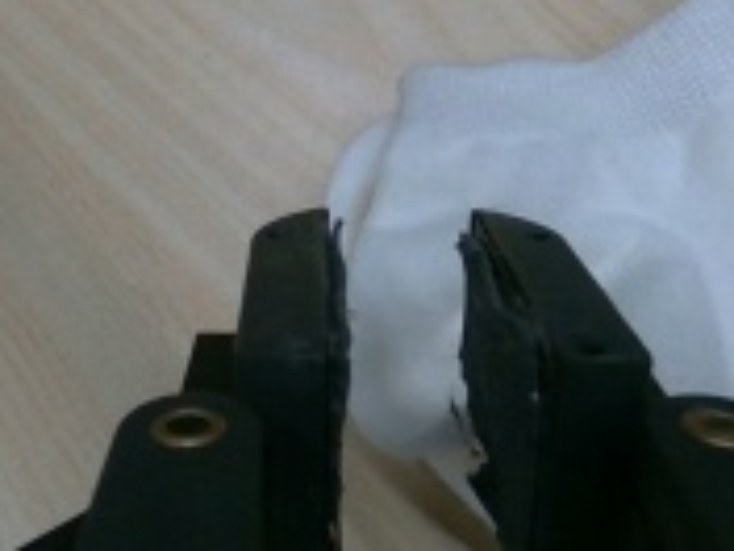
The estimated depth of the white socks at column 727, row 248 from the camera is 12 centimeters.
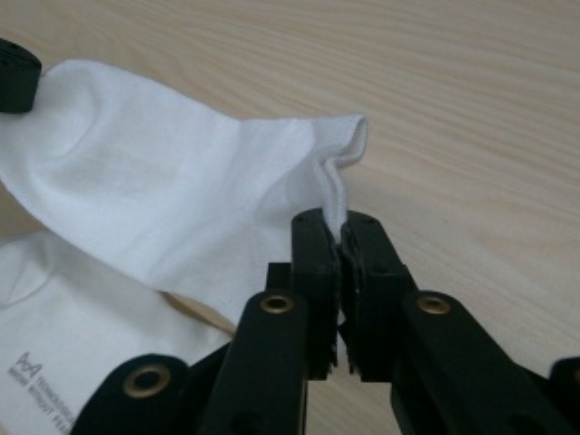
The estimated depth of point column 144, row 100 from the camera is 18 centimeters.
